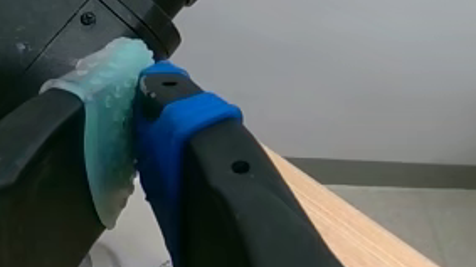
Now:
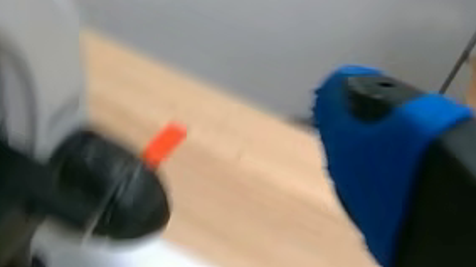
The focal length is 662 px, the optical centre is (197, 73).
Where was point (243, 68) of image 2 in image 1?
[356, 108]
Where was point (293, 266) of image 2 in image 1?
out of view
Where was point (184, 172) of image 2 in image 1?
out of view
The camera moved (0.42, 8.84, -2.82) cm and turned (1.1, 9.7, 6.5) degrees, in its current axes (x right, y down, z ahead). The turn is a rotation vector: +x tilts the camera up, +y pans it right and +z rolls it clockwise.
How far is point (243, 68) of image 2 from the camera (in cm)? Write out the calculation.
In image 1: (356, 108)
Lens distortion: small
Corrected for the turn = (356, 108) rotated by (-1.1, -9.7, -6.5) degrees = (245, 108)
Shift in y = 108 - 68 = 40 px
Pixels from centre = 108 - 73 = 35 px
Depth = (focal length * move down - pixels from centre * move ahead) / shift = (662 * 8.84 - 35 * (-2.82)) / 40 = (5852.08 - (-98.7)) / 40 = 5950.78 / 40 = 148.8 cm
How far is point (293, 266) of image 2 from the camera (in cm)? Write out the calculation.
In image 1: out of view, so can't triangulate
Depth by eye ≈ 46.9 cm
